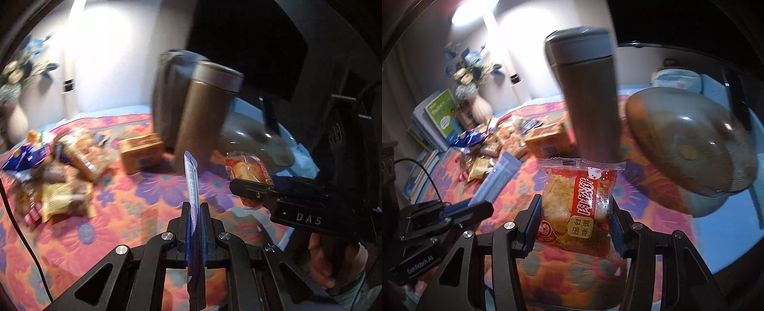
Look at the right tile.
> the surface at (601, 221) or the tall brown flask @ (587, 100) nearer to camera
The surface at (601, 221), I think.
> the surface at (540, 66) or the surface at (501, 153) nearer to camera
The surface at (501, 153), I think.
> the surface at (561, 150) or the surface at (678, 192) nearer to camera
The surface at (678, 192), I think.
